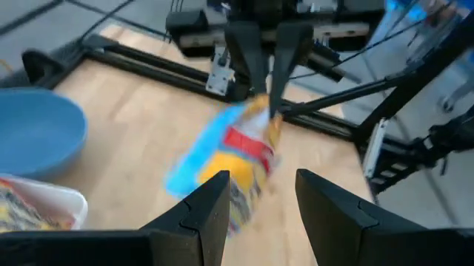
<question>how far till the fingertips are even with the blue bowl at x=43, y=123
Report lengths in inches. Reply in plain English.</question>
<answer>10.4 inches along the approach axis.</answer>
<question>Which way is the blue bowl at x=43, y=123, left or right of the gripper jaws? Reply in plain English.</question>
<answer>My answer: left.</answer>
